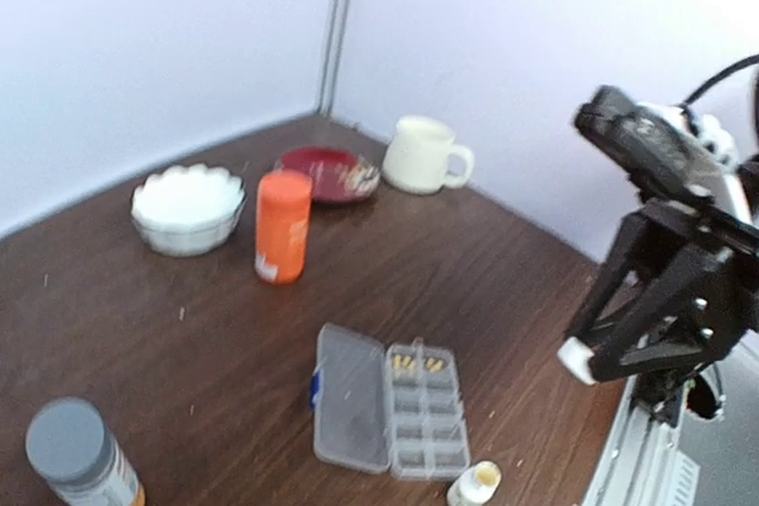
Prompt: Tell me which way the grey-capped bottle at (83, 464) should move sideways to be centred in the frame.
Response: Right.

Prompt: What horizontal direction, left or right, takes the grey-capped bottle at (83, 464) to the mug in this picture?
Response: Right.

Prompt: I need the image direction: is the grey-capped bottle at (83, 464) up or down from the plate at (326, 173) in this shot?
Response: Down.

Prompt: From the camera's view, to reach the mug, which way must the orange bottle at (282, 224) travel horizontally?
Response: Right.

Prompt: If the robot picked up the orange bottle at (282, 224) and carried it to the plate at (326, 173), would that object end up farther from the camera or closer to it than where it started?
Response: Farther.

Prompt: To reach the plate at (326, 173), does the scalloped bowl at (187, 208) need to go left or right, judging by the image?
Response: Right.

Prompt: Considering only the image's vertical axis, to reach the scalloped bowl at (187, 208), which way does the grey-capped bottle at (83, 464) need to move?
Response: Up.

